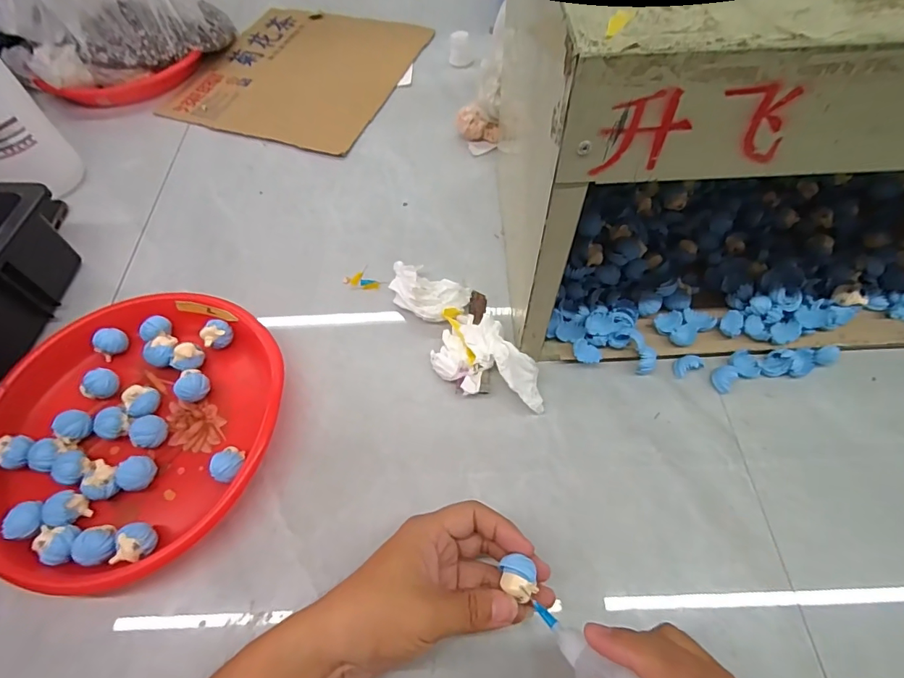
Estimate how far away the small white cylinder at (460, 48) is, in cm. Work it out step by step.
Edges: (460, 30), (460, 67)
Real span ≈ 5.7 cm
Apparent span = 67 − 30 = 37 px
Focal length ≈ 460 px
Distance from the camera = focal length × real span ÷ apparent span = 460 × 5.7 ÷ 37 = 70.9 cm
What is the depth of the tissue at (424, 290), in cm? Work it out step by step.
Edges: (390, 282), (463, 310)
Real span ≈ 7.9 cm
Apparent span = √((463 − 390)² + (310 − 282)²) = 78 px
Distance from the camera = focal length × real span ÷ apparent span = 460 × 7.9 ÷ 78 = 46.6 cm
